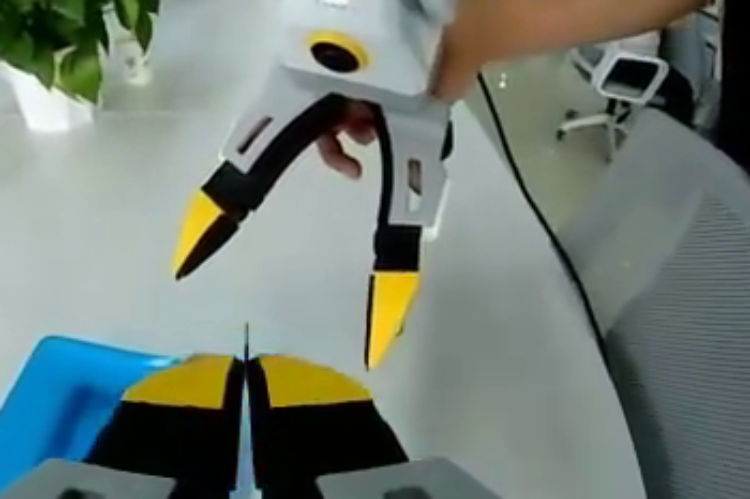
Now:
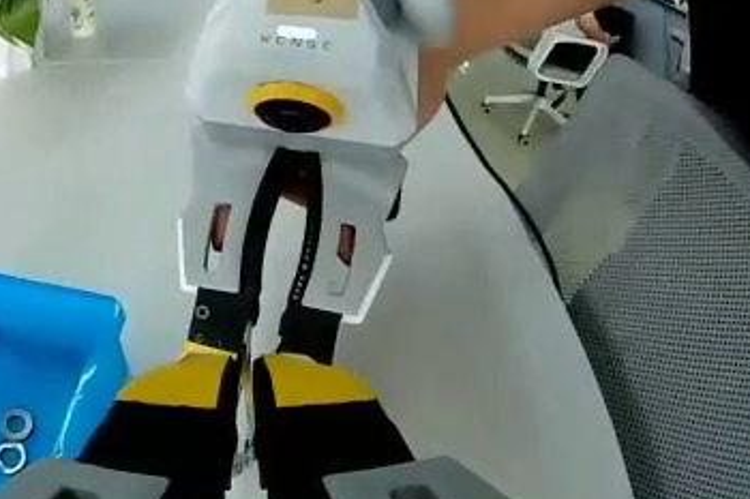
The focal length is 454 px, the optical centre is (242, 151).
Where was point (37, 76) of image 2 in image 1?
[98, 128]
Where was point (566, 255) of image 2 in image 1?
[600, 296]
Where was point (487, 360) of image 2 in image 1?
[528, 399]
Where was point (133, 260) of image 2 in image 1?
[218, 320]
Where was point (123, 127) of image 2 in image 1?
[192, 185]
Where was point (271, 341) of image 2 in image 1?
hidden
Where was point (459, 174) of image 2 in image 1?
[506, 222]
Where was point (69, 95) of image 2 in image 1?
[135, 150]
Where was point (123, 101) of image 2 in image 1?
[188, 157]
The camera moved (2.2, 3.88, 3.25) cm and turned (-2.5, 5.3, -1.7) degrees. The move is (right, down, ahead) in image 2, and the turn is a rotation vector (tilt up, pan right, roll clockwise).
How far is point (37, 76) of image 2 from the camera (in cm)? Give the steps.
In image 1: (98, 128)
Lens distortion: too large to triangulate
Depth by eye ≈ 59.3 cm
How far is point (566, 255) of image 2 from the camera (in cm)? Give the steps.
In image 1: (600, 296)
Lens distortion: too large to triangulate
Depth by eye ≈ 28.7 cm
